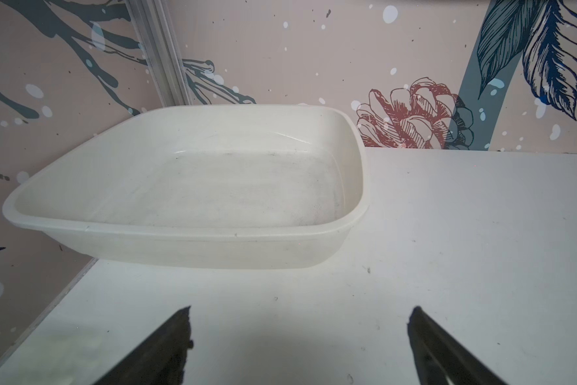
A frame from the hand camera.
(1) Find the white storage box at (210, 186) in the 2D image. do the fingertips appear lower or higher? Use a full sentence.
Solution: In the 2D image, the fingertips appear lower than the white storage box at (210, 186).
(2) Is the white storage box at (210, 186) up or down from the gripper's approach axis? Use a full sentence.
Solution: In gripper coordinates, pointing straight at the white storage box at (210, 186) requires the gripper to move down.
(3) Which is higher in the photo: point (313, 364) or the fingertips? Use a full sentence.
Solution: The fingertips are higher in the photo.
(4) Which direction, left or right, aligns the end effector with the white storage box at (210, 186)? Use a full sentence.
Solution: Relative to my fingers, the white storage box at (210, 186) is on my left.
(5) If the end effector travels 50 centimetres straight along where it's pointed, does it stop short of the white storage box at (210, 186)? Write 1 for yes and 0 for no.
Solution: 0
